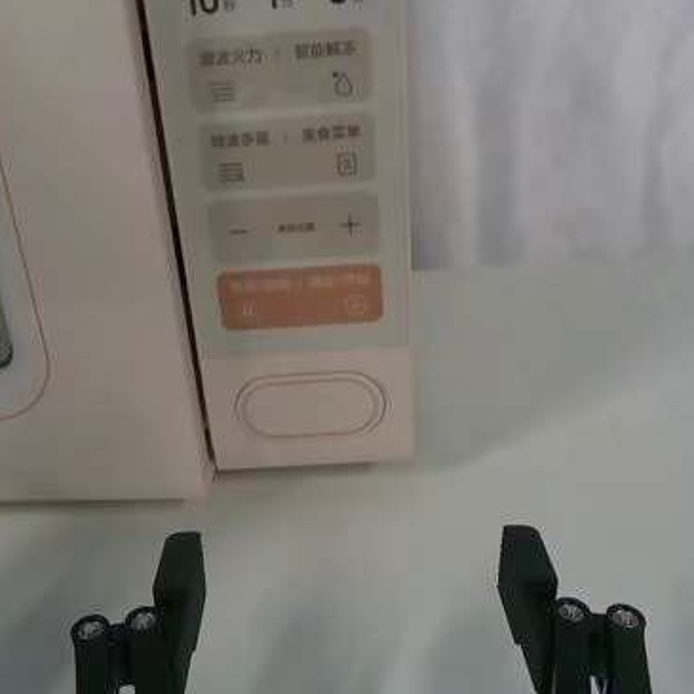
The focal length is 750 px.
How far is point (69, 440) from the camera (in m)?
0.302
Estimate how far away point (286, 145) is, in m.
0.250
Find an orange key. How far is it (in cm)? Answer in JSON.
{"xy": [297, 299], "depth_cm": 27.3}
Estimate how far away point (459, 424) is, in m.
0.347
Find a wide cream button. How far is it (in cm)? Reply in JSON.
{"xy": [308, 409], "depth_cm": 29.3}
